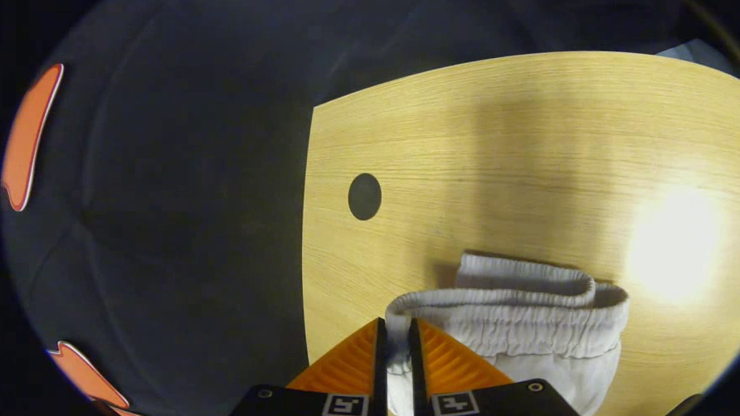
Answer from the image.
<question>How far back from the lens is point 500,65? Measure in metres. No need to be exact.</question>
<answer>0.18 metres.</answer>
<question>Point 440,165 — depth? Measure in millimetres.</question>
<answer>229 millimetres.</answer>
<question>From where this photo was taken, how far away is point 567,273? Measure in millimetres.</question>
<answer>142 millimetres.</answer>
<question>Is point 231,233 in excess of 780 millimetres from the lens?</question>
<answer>No.</answer>
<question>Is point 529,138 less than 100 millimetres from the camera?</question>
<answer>No.</answer>
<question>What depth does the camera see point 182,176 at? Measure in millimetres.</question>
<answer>249 millimetres.</answer>
